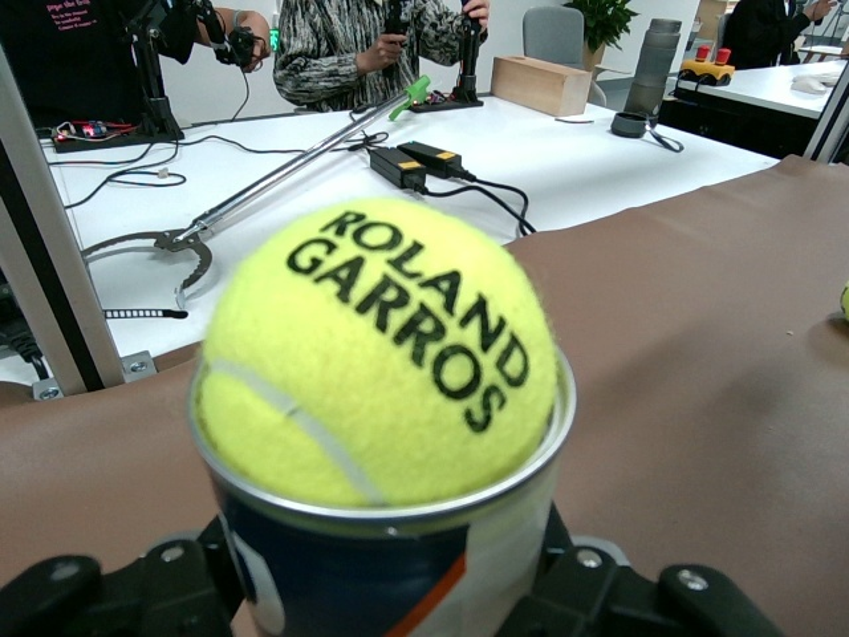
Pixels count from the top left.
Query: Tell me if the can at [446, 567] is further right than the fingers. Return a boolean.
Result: True
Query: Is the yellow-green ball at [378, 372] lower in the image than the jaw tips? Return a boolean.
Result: False
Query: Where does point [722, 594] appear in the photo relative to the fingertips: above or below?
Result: Below
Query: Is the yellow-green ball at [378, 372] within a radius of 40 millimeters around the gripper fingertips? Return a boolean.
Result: False
